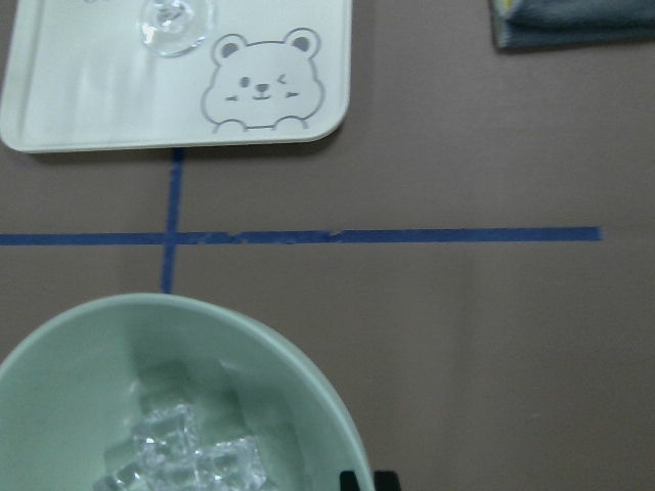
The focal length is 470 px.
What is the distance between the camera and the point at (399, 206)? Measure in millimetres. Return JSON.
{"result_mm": 361}
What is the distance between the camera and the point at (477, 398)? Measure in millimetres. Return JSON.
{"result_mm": 332}
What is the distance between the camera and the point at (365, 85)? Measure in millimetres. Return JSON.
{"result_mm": 381}
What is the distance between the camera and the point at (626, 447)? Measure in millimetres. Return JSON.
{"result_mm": 315}
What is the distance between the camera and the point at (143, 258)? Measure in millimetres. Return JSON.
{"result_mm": 379}
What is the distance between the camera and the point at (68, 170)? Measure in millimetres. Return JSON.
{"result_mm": 401}
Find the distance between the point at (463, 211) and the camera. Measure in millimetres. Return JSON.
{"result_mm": 354}
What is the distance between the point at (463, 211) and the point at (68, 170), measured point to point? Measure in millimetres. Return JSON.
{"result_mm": 328}
